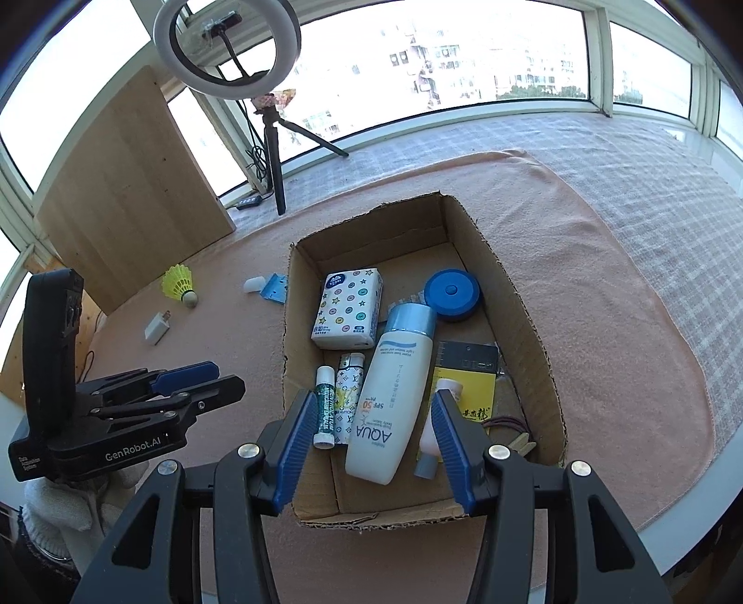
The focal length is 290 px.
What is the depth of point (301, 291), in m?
0.263
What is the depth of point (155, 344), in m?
0.390
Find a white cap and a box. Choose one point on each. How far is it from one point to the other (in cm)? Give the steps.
White cap: pixel (326, 374), depth ≈ 23.4 cm
Box: pixel (352, 294), depth ≈ 25.4 cm
Difference across the image ≈ 7.1 cm
Depth difference = 25.4 − 23.4 = 2.0 cm
Distance = √(difference across the image² + depth difference²) = √(7.1² + 2.0²) = 7.4 cm
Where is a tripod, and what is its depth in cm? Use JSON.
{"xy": [272, 118], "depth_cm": 37.6}
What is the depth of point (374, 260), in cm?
30.8
